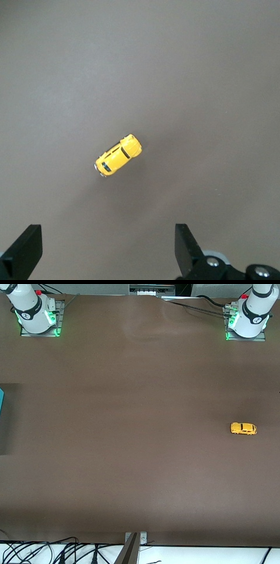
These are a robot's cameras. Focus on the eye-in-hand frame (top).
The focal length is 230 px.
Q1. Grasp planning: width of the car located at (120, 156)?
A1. approximately 0.045 m

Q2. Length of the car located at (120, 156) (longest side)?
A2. approximately 0.109 m

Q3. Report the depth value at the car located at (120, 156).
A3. approximately 0.477 m

